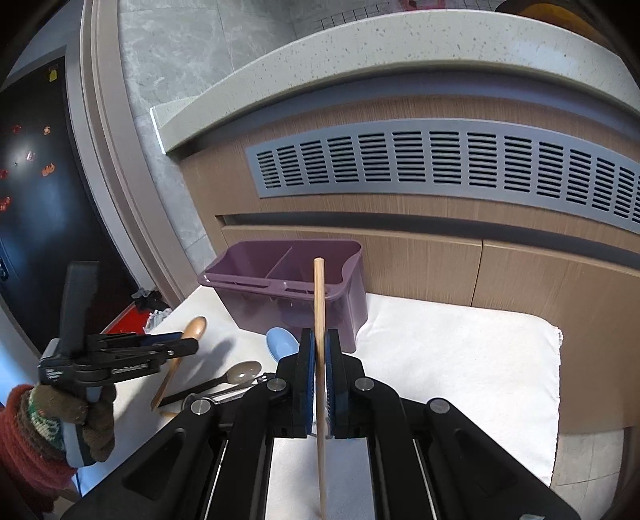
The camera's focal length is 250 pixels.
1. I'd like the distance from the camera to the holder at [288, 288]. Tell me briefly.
Approximately 0.224 m.
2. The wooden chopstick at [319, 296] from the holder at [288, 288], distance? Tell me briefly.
Close to 0.098 m.
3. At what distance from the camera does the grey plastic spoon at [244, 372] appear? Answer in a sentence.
It's roughly 0.276 m from the lens.
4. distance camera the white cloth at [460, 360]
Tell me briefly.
0.220 m from the camera.
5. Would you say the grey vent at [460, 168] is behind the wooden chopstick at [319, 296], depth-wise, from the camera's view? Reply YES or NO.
YES
